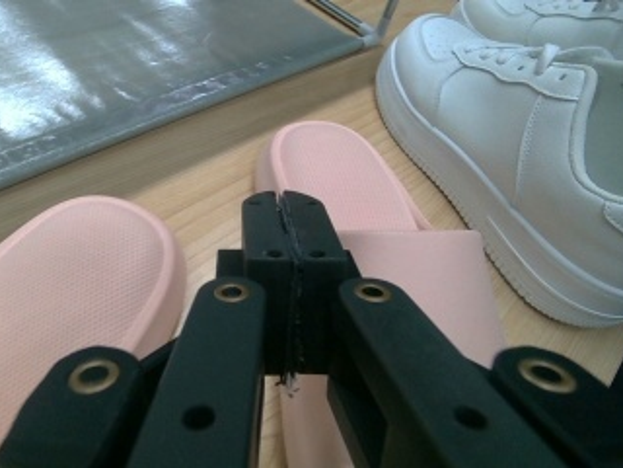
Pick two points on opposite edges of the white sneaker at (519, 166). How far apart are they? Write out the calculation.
Actual size ~ 16.0 cm
Edges: (519, 47), (519, 293)
Size in the image = 293 - 47 = 246 px
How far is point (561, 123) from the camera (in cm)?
22.7
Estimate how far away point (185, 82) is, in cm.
33.1
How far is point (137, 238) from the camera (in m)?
0.20
